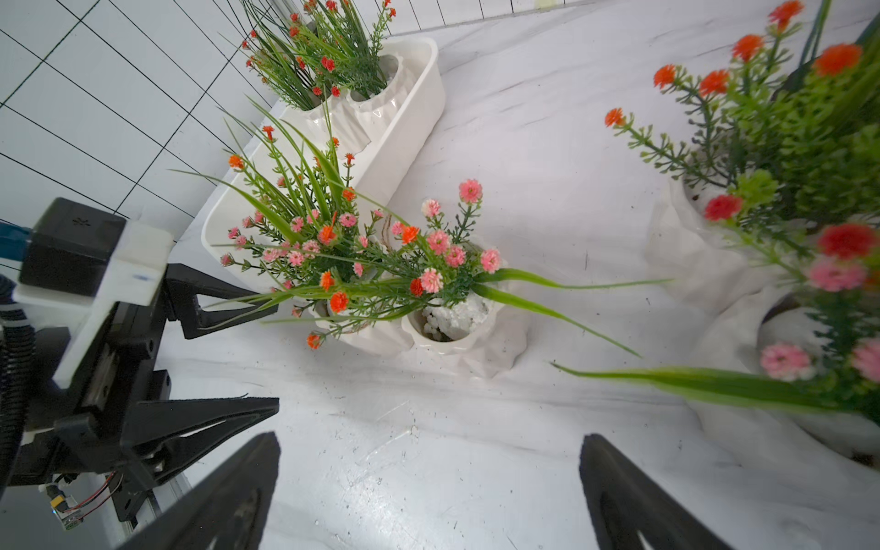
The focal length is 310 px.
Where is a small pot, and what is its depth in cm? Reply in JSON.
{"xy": [377, 109], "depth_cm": 37.1}
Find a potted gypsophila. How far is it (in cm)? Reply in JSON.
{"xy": [789, 129], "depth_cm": 11.3}
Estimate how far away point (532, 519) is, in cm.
20.8
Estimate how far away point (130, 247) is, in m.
0.148
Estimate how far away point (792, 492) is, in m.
0.166
